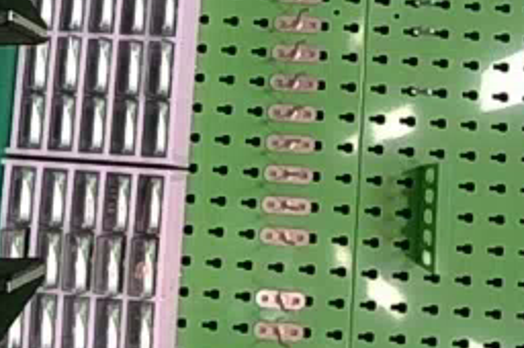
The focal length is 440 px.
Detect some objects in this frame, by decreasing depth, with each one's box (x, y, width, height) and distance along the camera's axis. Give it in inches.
1. silver metal part: [274, 12, 49, 23], 28.3 in
2. silver metal part: [272, 41, 49, 22], 28.2 in
3. silver metal part: [270, 74, 49, 18], 28.1 in
4. silver metal part: [268, 104, 51, 19], 27.9 in
5. silver metal part: [266, 135, 51, 19], 27.7 in
6. silver metal part: [264, 166, 51, 18], 27.6 in
7. silver metal part: [262, 197, 49, 20], 27.5 in
8. silver metal part: [260, 227, 51, 21], 27.3 in
9. silver metal part: [256, 289, 51, 22], 27.2 in
10. silver metal part: [254, 321, 51, 25], 26.9 in

